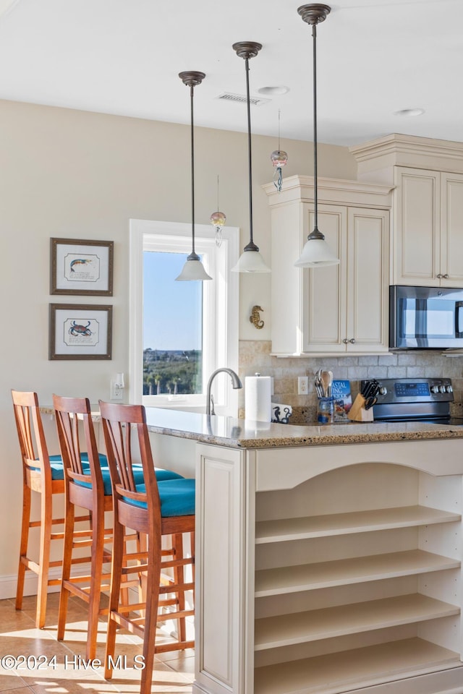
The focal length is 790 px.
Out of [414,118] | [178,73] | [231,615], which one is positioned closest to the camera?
[231,615]

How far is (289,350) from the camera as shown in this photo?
4734 millimetres

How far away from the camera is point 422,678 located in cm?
287

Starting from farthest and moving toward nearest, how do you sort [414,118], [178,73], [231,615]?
[414,118] > [178,73] > [231,615]

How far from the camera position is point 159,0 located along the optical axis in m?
2.99

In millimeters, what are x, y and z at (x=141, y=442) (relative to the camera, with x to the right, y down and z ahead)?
(-324, 344, 2822)

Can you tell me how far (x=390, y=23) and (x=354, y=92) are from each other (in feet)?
2.82

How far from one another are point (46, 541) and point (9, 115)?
2.25m

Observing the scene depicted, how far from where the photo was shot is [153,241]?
15.4 ft

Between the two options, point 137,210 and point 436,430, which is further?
point 137,210

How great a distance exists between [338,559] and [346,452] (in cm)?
52

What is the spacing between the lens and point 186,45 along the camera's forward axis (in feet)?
11.2

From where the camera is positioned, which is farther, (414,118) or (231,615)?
(414,118)

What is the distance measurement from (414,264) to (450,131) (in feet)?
2.73

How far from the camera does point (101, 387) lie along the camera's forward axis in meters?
4.46

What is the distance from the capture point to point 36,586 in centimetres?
430

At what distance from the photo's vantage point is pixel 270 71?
3730mm

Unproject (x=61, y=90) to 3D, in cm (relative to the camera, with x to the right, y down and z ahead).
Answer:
(-88, -132, 406)

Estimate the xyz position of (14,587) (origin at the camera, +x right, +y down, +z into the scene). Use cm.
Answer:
(-117, 130, 425)

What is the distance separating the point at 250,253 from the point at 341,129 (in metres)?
1.64

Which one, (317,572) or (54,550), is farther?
(54,550)

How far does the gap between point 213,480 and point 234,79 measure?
2.12 metres

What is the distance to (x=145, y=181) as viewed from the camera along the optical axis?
458cm
